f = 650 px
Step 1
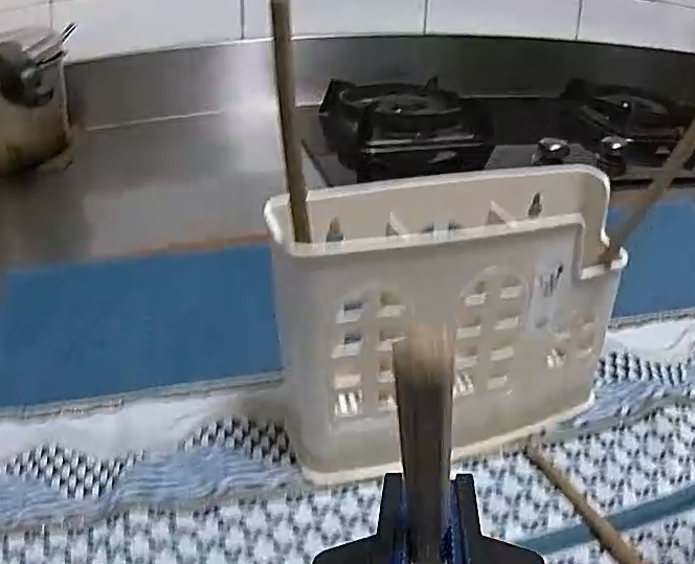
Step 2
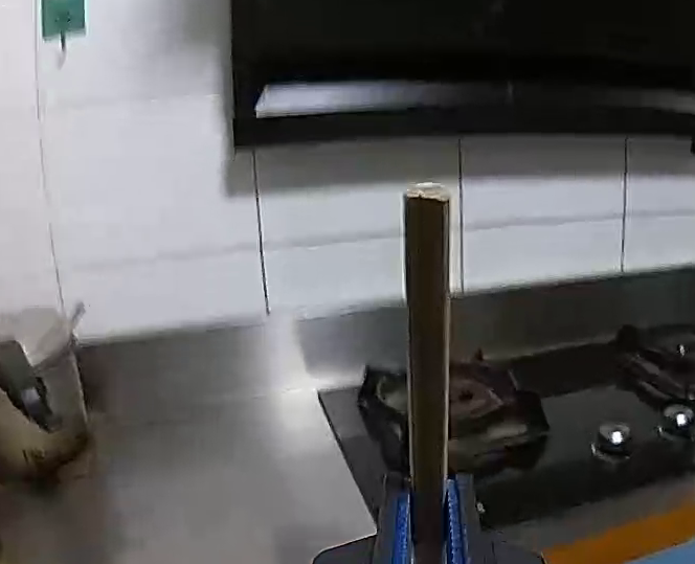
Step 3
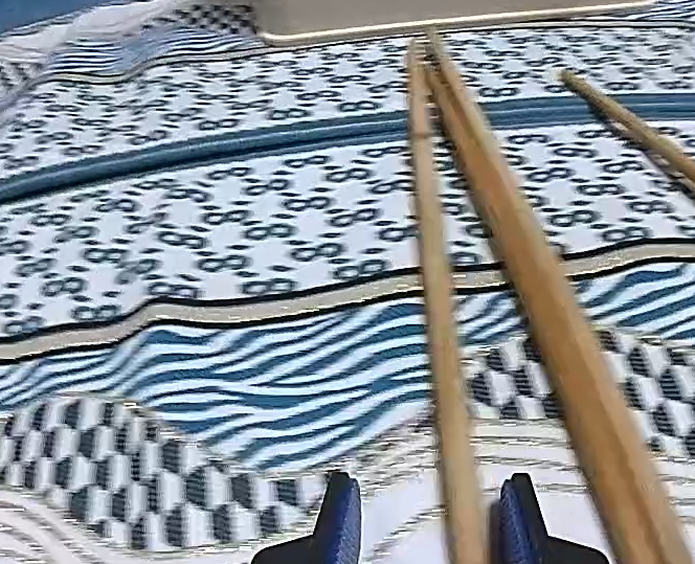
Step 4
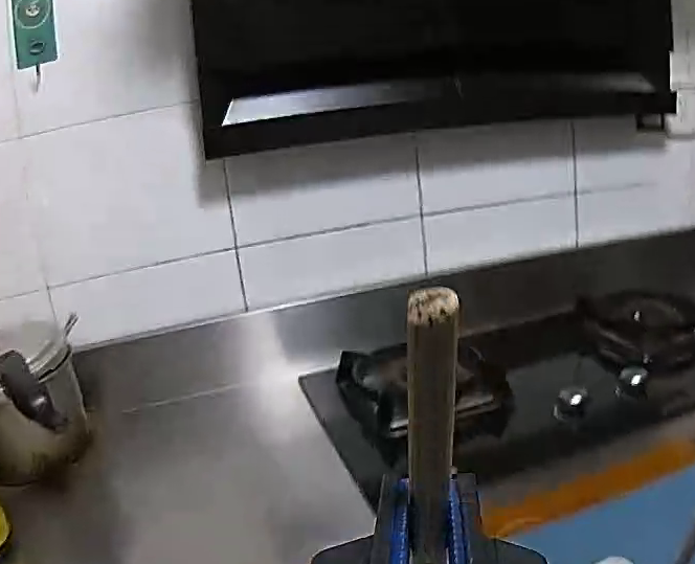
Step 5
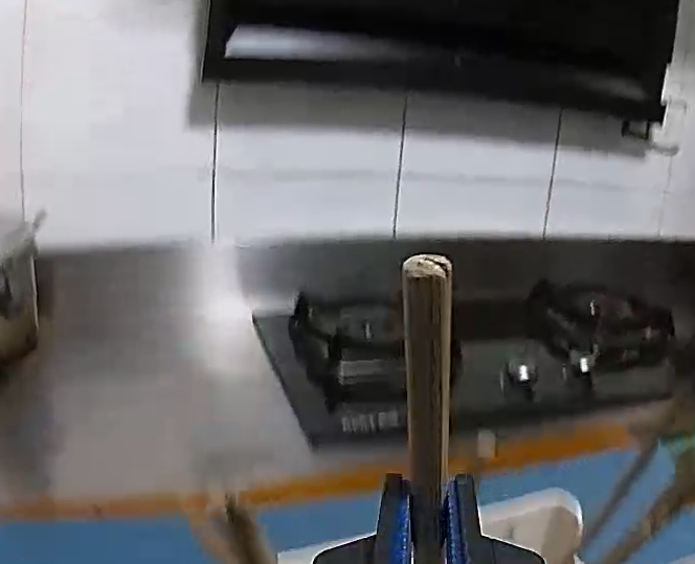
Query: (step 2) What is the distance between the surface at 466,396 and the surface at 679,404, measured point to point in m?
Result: Somewhere around 0.324 metres.
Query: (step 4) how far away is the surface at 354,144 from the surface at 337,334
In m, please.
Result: About 0.327 metres.
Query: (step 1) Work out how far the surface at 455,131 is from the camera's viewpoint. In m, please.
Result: That's 0.900 metres.
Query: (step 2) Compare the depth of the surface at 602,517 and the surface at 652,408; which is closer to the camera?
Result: The surface at 602,517 sits closer.
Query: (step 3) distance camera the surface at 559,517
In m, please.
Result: I'd say 0.121 metres.
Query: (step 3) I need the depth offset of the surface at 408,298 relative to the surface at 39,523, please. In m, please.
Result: Roughly 0.033 metres.
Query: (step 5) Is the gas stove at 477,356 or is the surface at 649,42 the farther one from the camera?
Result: The surface at 649,42 lies farther out.
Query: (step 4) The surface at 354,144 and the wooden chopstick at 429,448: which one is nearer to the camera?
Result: The wooden chopstick at 429,448 is closest.
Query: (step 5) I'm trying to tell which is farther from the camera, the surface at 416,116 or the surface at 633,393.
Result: My answer is the surface at 416,116.
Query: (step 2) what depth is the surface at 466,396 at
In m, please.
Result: It's 0.847 metres away.
